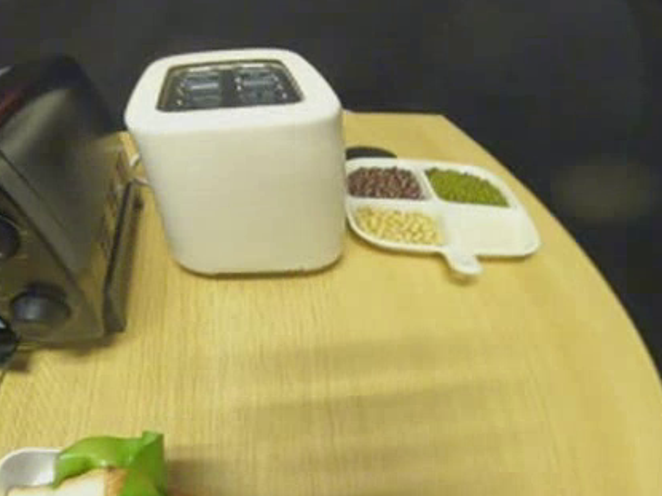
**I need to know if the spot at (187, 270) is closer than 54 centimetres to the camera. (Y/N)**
Y.

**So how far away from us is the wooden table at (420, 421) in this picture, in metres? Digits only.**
0.308

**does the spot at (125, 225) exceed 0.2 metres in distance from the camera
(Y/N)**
Y.

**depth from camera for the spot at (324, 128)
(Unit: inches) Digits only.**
12.0

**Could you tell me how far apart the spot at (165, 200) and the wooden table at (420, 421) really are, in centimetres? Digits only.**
22.6

